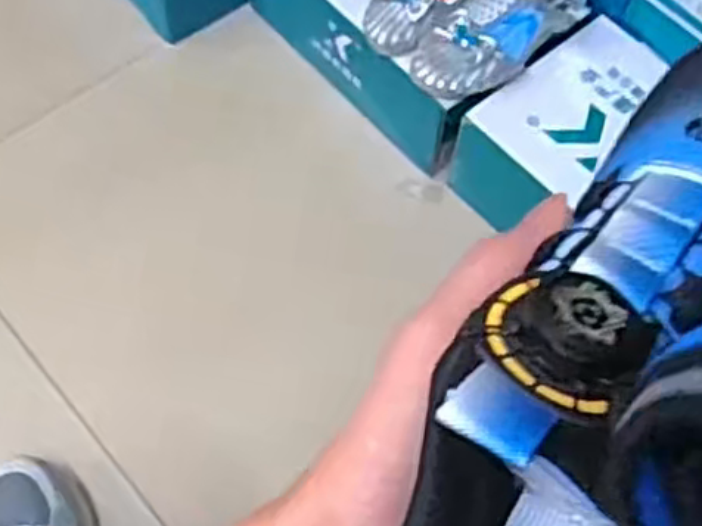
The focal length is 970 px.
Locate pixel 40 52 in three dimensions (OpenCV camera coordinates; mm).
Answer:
(-458, -310, 1426)

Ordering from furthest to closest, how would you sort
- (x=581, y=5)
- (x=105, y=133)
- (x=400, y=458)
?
1. (x=105, y=133)
2. (x=581, y=5)
3. (x=400, y=458)

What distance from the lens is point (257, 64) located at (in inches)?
45.47

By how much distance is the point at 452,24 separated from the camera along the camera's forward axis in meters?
0.959

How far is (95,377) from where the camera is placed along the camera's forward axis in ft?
3.181

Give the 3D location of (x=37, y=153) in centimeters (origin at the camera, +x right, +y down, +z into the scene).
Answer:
(-33.8, -11.7, 103.8)

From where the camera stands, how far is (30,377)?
0.953 m

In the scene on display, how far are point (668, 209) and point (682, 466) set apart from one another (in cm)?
9.1

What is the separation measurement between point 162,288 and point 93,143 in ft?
0.605

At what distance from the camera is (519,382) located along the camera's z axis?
0.216 meters

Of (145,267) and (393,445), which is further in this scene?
(145,267)

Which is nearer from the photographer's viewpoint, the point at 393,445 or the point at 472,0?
the point at 393,445

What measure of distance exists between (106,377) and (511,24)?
21.31 inches

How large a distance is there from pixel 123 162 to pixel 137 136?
39 mm

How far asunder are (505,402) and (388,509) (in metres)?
0.058

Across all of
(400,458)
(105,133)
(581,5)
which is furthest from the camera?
(105,133)

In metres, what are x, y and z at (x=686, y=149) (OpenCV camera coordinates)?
(0.095, -0.032, 0.281)

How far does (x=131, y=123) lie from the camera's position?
109.7cm

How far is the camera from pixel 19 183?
101.4 cm

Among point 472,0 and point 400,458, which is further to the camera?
point 472,0

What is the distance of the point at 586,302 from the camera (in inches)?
8.61

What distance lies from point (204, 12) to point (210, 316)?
1.181ft

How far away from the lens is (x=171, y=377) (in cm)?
98.8
